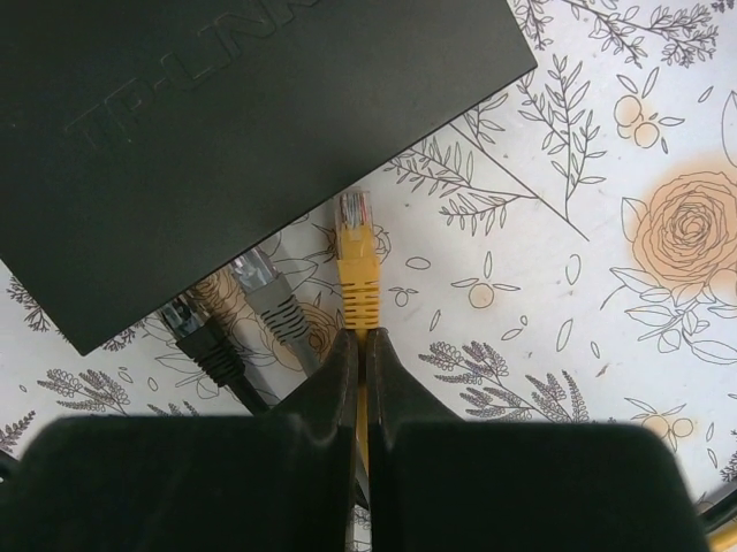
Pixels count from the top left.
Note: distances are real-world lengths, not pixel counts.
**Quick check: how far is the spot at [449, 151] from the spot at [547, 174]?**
about 34 mm

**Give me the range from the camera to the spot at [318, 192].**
about 127 mm

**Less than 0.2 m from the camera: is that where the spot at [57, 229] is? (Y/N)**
Y

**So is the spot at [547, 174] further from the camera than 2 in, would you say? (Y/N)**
Y

